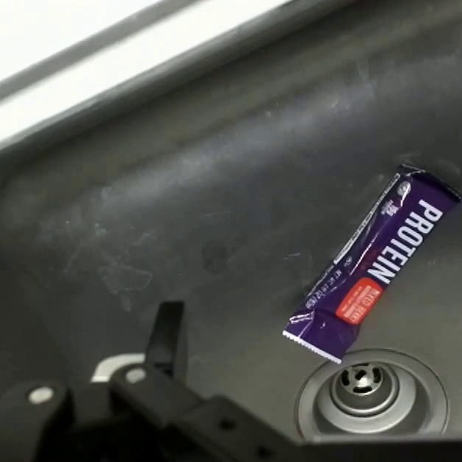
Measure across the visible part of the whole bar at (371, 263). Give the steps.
Physical span ≈ 13.8 cm
Endpoints: (308, 347), (438, 178)
Span in the image = √((438 − 308)² + (347 − 178)²) = 213 px
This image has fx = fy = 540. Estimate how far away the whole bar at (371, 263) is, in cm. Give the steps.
Distance = focal length × physical span / span in the image = 540 × 13.8 / 213 = 35.0 cm
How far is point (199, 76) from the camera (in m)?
0.320
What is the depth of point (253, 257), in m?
0.368
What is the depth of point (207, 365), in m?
0.402
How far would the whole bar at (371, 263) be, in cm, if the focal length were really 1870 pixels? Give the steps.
Distance = focal length × physical span / span in the image = 1870 × 13.8 / 213 = 121.2 cm
